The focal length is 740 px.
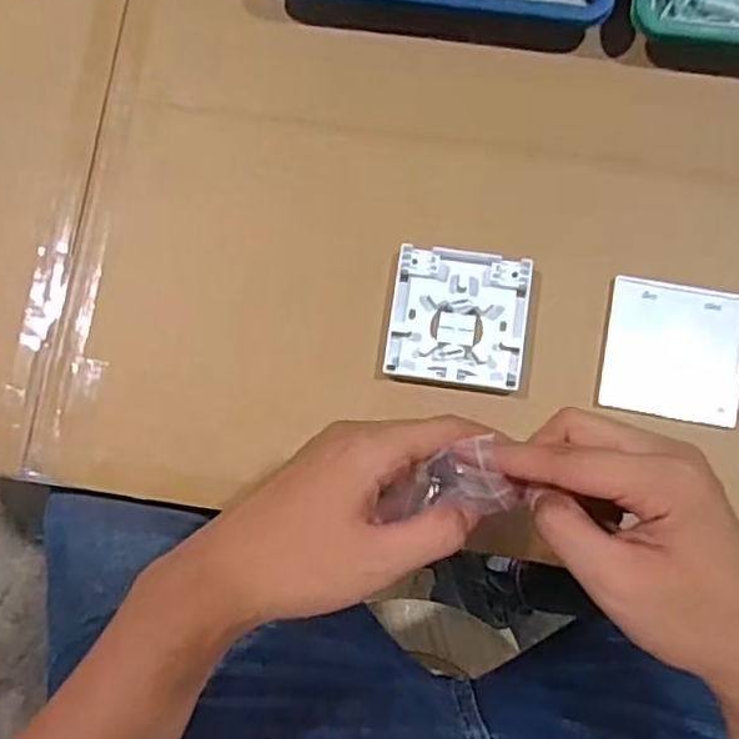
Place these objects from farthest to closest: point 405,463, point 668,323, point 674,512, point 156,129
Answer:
point 156,129, point 668,323, point 405,463, point 674,512

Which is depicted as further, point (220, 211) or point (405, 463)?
point (220, 211)

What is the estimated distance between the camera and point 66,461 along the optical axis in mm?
485

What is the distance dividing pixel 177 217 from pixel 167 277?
0.043 m

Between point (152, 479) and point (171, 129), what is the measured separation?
0.796ft

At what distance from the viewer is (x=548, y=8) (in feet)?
1.620

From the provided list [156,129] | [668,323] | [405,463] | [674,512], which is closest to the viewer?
[674,512]

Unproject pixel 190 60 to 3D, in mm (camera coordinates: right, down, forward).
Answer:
(-126, -217, 526)

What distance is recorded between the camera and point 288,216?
1.699ft

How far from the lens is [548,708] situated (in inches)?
16.70

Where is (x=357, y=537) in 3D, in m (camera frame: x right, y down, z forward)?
(-0.005, 0.073, 0.324)

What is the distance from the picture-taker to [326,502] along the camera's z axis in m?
0.329

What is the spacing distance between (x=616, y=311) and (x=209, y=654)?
0.321m

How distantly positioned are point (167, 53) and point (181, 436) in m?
0.270

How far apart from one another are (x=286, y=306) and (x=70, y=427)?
0.162m

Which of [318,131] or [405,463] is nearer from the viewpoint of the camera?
[405,463]

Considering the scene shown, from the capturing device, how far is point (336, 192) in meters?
0.520

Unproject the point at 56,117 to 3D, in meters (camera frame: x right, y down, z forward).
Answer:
(-0.221, -0.178, 0.531)

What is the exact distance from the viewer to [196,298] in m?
0.508

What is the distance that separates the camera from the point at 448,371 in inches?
18.59

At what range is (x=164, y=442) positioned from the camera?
0.490 meters

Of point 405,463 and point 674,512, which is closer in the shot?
point 674,512

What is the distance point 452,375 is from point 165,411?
191 millimetres
